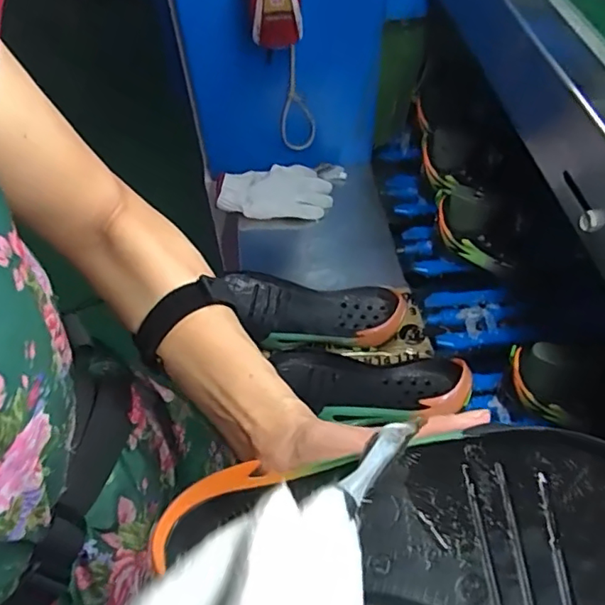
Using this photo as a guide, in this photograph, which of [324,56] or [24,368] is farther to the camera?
[324,56]

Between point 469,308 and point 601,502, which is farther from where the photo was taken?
point 469,308

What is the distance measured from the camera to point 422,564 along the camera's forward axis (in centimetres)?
25.1

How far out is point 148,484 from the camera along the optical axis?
0.387m

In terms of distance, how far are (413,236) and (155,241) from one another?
583 mm

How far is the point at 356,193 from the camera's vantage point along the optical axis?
0.913 meters

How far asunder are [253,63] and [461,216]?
1.295 feet

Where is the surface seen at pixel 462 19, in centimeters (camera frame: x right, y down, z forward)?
(17.4, -30.8, 59.3)

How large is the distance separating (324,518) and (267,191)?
71.1cm

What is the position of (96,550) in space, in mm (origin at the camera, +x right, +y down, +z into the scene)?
(-127, 153, 335)

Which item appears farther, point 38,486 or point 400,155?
point 400,155

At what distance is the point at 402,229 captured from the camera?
0.906 m

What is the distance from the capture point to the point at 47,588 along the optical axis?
1.019 feet

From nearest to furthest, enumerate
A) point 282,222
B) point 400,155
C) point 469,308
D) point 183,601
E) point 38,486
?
point 183,601 → point 38,486 → point 469,308 → point 282,222 → point 400,155

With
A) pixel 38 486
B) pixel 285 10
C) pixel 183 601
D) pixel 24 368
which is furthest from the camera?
pixel 285 10

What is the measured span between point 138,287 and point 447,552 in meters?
0.250

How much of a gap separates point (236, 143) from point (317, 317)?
1.172 ft

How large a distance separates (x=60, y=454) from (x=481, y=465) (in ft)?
0.700

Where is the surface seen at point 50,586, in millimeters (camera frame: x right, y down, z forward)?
(-144, 162, 311)

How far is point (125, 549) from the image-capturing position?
35.2cm

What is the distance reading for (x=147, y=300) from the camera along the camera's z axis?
37.2cm

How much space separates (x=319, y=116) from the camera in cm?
89.4

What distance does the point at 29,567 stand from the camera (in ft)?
0.951
